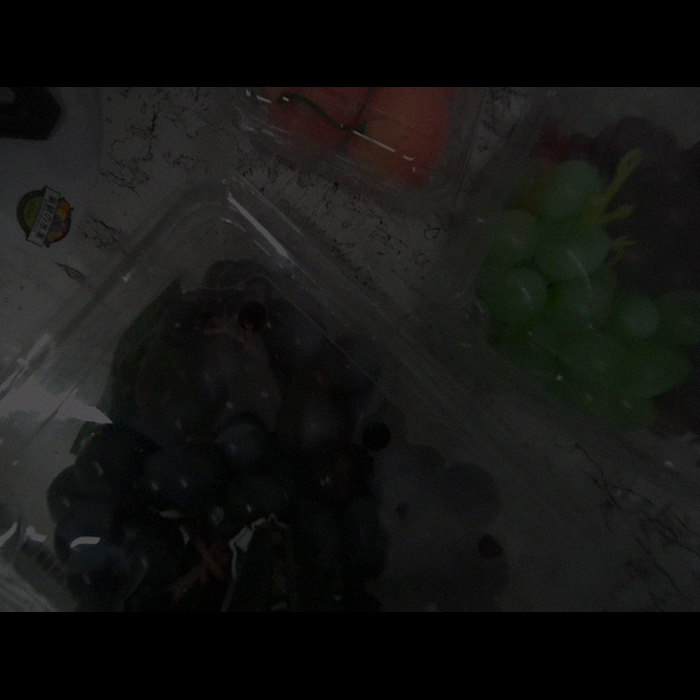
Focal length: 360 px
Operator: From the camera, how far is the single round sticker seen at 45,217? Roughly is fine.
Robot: around 14 cm
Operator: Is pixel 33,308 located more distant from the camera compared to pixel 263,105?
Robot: no
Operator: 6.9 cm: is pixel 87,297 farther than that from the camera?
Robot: yes
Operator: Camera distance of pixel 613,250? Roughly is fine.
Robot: around 15 cm
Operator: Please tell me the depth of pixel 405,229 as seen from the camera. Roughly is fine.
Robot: around 19 cm
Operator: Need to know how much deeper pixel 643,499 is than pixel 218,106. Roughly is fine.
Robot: around 6 cm
